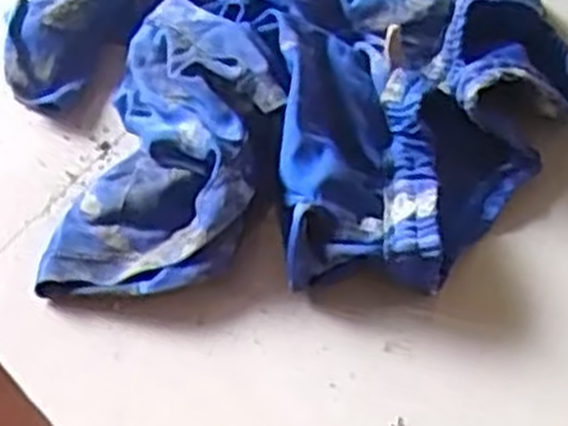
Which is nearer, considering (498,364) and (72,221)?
(498,364)

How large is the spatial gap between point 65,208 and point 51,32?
0.447 ft

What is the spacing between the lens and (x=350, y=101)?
566mm

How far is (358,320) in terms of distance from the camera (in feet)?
1.602

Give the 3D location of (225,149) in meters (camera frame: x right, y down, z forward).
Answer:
(-0.032, -0.035, 0.516)

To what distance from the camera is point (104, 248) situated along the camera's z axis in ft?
1.721

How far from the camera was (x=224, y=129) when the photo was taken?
1.772ft

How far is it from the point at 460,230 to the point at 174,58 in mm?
213

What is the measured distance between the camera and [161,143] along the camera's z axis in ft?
1.781

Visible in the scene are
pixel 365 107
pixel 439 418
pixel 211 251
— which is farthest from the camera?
pixel 365 107

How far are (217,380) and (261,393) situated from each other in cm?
2.4

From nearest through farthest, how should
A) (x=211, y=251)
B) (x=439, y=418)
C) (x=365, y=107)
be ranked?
(x=439, y=418) < (x=211, y=251) < (x=365, y=107)

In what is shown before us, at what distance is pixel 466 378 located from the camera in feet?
1.517

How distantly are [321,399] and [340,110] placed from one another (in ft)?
0.631

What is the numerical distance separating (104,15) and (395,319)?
31.2cm

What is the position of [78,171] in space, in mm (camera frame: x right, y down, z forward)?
(-125, -25, 581)

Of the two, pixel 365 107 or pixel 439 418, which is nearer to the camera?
pixel 439 418

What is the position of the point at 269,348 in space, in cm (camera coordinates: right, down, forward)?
(-0.7, 7.1, 47.8)

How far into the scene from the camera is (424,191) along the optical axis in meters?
0.507

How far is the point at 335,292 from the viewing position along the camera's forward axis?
495 mm

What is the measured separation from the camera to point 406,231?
1.579ft

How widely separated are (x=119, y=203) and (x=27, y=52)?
0.493 ft

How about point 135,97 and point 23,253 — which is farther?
point 135,97
